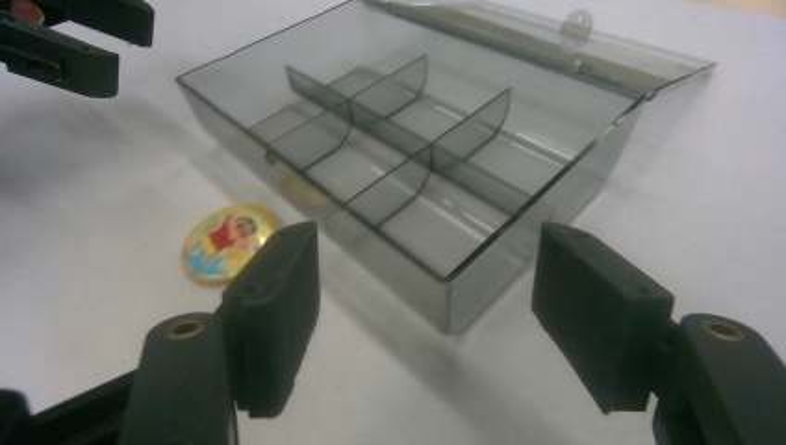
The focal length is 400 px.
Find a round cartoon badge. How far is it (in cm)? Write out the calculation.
Location: (225, 240)
Edges: (192, 278), (254, 206)
Size in pixels = √((254 - 192)² + (278 - 206)²) = 95 px
True size ≈ 4.2 cm
Distance from the camera = focal length × true size / size in pixels = 400 × 4.2 / 95 = 17.7 cm
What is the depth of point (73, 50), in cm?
17.2
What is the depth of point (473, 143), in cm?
20.6
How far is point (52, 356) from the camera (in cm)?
15.6
